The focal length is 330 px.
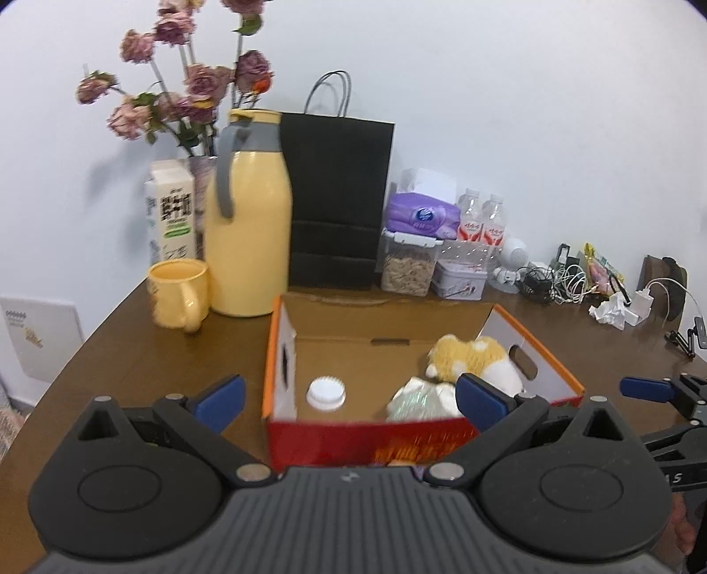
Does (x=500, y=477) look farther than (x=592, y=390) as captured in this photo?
No

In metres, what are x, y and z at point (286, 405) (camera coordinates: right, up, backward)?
(-0.060, -0.103, -0.291)

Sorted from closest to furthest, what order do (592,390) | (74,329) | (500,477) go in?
(500,477)
(592,390)
(74,329)

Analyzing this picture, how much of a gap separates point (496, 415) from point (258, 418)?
271mm

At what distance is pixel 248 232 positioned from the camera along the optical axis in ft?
1.455

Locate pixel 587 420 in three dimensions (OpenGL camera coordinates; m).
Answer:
(0.067, -0.035, -0.071)

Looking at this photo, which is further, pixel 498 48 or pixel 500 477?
pixel 498 48

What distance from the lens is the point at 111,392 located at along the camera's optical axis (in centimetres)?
29.4

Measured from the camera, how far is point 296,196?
57.9 cm

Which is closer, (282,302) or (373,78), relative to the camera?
(282,302)

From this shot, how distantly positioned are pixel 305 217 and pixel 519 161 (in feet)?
1.774

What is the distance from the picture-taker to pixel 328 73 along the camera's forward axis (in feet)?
1.830

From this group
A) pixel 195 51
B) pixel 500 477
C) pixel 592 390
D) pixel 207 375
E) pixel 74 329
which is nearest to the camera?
pixel 500 477

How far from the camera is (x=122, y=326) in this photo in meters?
0.413

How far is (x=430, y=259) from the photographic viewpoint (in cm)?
62.3

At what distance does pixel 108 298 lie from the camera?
2.318ft

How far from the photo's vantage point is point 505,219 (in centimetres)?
74.8

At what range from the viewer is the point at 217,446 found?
0.068m

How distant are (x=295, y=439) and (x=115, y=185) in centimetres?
72.9

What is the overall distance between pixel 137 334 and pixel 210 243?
0.176 m

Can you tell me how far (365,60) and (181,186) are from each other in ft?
1.480

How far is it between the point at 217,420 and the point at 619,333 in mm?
851

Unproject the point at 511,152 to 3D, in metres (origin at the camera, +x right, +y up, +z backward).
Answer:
(0.387, 0.347, -0.677)
